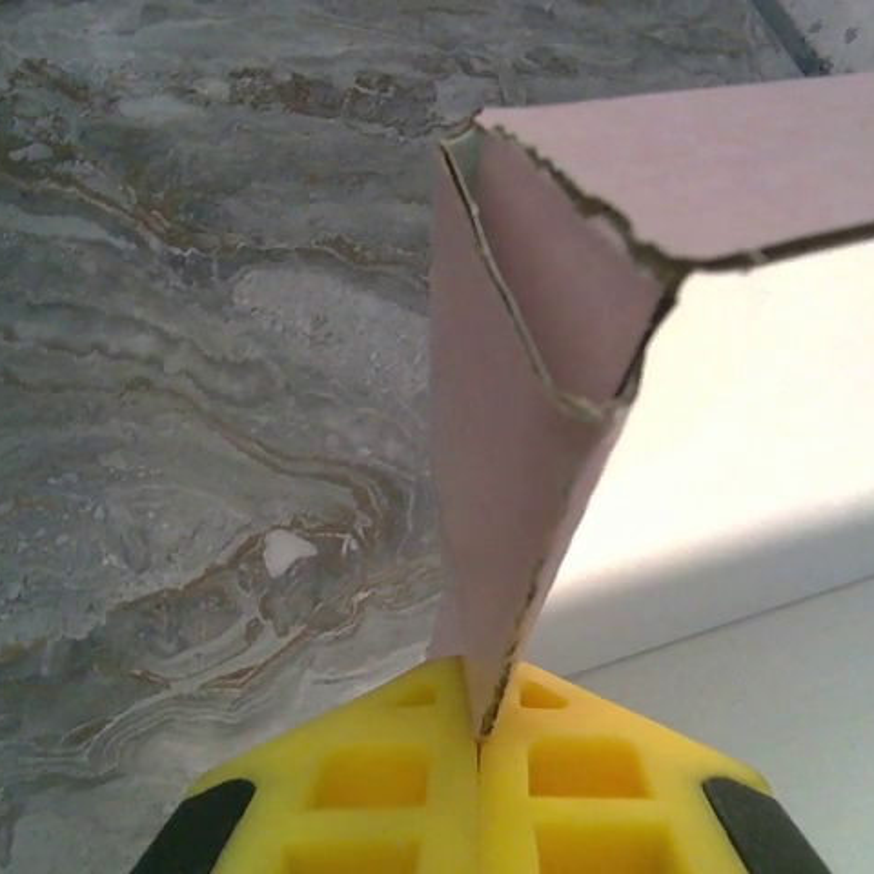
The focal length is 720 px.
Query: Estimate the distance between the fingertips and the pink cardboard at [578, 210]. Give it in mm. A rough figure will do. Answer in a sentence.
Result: I'd put it at 65 mm.
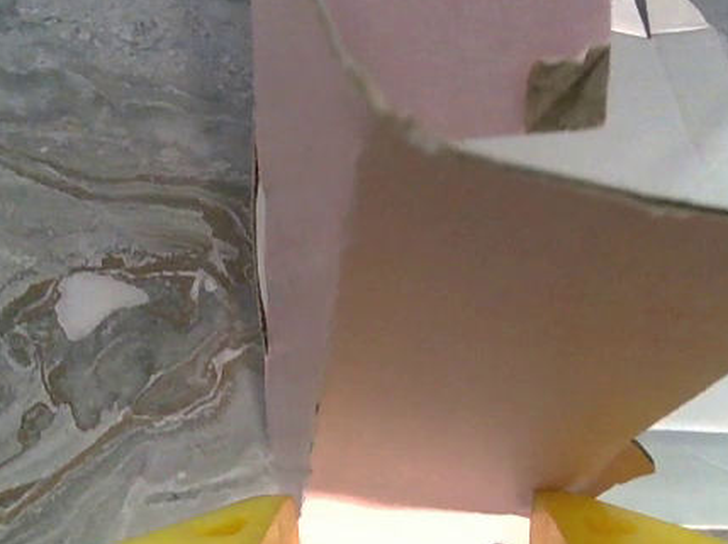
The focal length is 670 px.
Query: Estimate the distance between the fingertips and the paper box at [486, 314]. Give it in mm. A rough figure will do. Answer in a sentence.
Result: I'd put it at 47 mm.
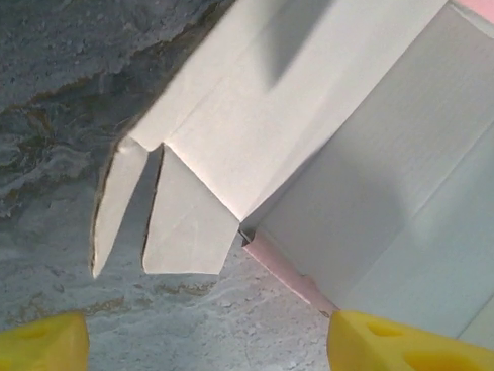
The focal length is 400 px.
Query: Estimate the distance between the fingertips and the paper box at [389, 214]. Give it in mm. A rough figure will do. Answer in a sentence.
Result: I'd put it at 178 mm.
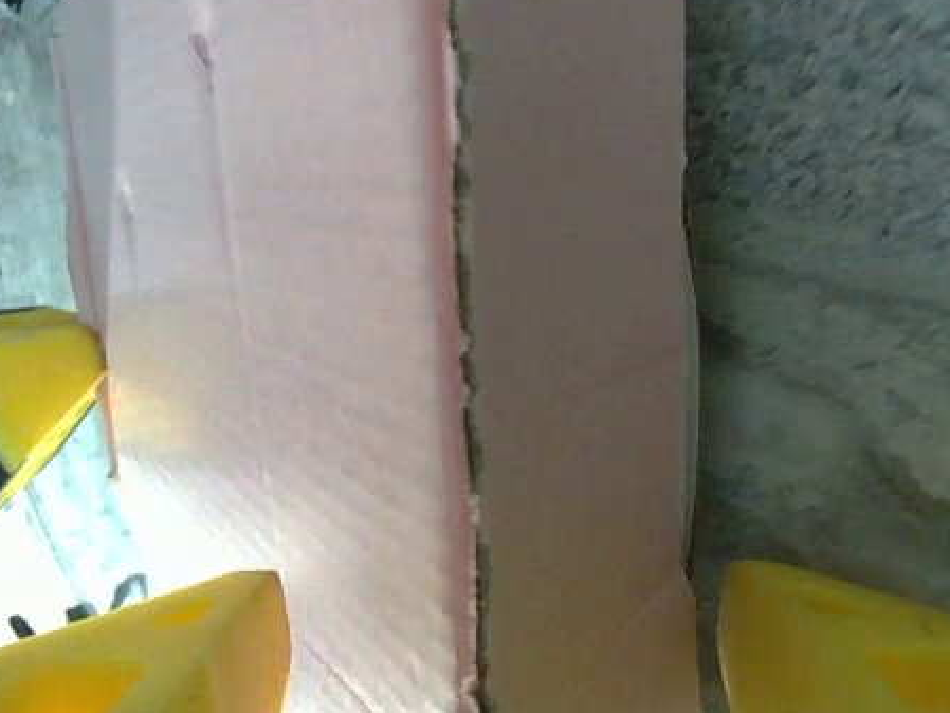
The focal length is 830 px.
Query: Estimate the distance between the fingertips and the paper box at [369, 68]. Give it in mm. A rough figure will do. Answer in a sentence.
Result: I'd put it at 60 mm.
